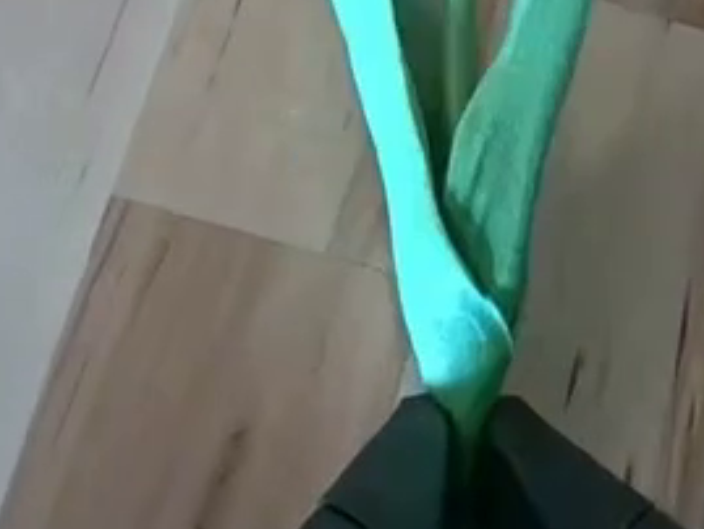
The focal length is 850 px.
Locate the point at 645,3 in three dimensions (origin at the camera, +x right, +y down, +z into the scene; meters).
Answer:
(0.034, -0.030, 0.098)

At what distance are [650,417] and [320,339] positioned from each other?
0.118ft

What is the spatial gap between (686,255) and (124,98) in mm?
64

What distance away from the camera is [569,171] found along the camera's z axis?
0.094 metres

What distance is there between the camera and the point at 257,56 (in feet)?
0.313

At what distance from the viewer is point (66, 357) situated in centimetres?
8.7

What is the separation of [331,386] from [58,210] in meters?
0.034

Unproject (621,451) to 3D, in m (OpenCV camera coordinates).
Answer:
(0.029, 0.020, 0.088)

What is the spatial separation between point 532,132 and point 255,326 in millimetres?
41

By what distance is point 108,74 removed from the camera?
9.3cm

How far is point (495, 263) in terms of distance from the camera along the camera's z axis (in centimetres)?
9.6

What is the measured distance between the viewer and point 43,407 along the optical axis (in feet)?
0.282

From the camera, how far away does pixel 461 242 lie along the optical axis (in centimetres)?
9.9

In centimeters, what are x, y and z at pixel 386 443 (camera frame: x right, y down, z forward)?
(0.4, 1.8, 8.5)

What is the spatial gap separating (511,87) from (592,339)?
0.107ft

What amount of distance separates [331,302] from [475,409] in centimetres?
1.9

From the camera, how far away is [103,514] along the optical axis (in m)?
0.084

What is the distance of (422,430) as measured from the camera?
8.7 centimetres
